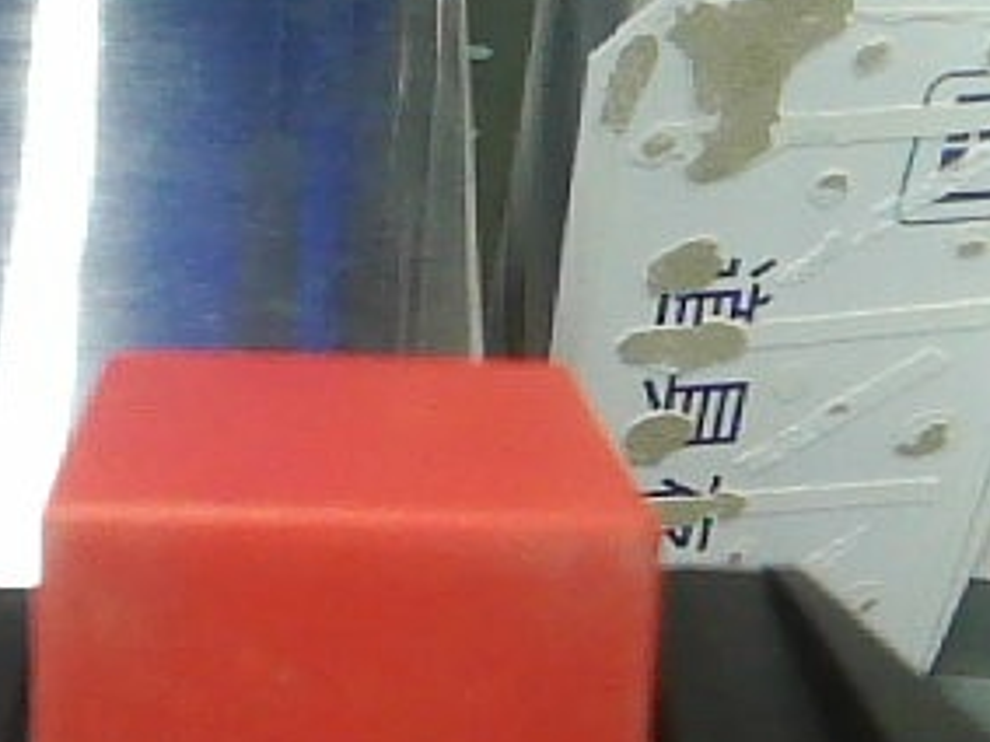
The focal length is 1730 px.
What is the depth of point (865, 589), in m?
1.142
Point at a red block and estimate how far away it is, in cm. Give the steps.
Pixel: (351, 589)
Endpoints: (32, 710), (648, 728)
Apparent size = sqrt((648 - 32)**2 + (728 - 710)**2) = 616 px
Physical size ~ 3.2 cm
Distance = focal length * physical size / apparent size = 1730 * 3.2 / 616 = 9.0 cm
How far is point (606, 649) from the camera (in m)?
0.091
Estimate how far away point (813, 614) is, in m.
0.099
